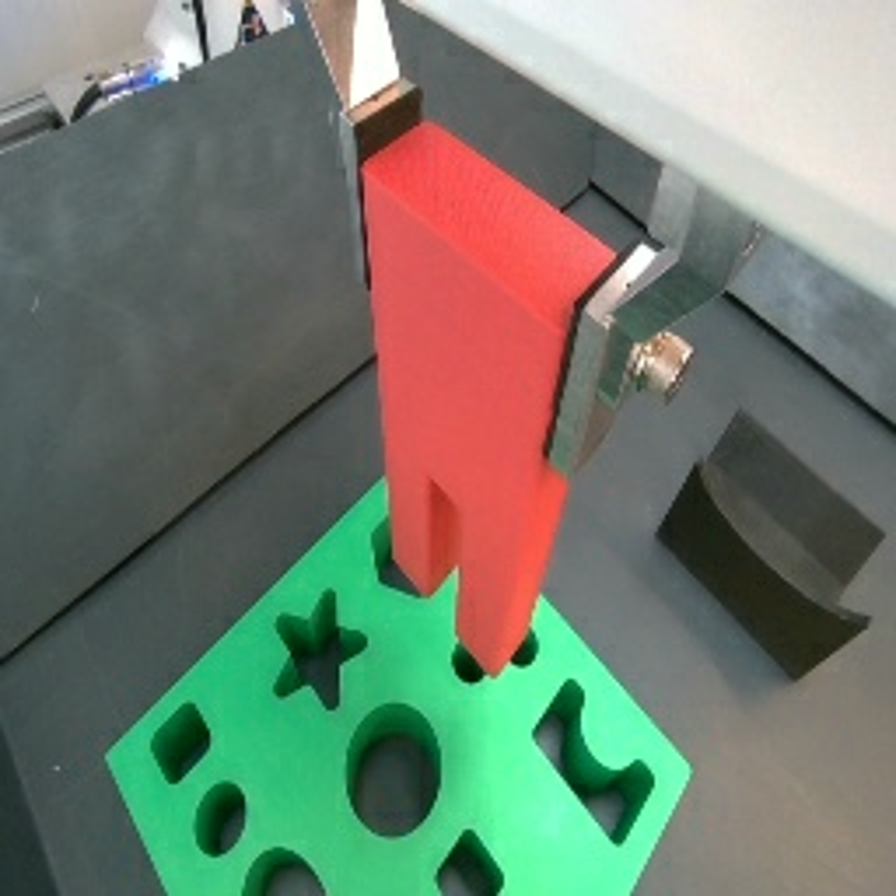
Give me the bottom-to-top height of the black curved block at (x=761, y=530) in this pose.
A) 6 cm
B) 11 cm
A

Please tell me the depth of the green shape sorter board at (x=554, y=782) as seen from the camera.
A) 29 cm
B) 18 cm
A

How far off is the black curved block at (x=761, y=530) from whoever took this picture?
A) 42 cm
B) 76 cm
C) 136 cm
A

